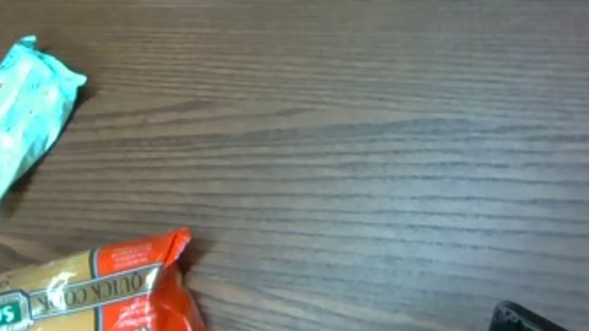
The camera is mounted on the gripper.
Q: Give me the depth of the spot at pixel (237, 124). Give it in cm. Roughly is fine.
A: 40 cm
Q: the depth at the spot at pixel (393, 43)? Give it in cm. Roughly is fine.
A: 39 cm
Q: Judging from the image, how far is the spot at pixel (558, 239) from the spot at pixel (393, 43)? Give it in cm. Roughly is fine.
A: 15 cm
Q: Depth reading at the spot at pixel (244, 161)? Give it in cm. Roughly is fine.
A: 39 cm
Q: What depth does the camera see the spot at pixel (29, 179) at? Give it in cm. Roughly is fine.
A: 42 cm
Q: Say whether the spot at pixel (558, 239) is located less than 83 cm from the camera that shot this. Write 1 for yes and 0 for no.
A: 1
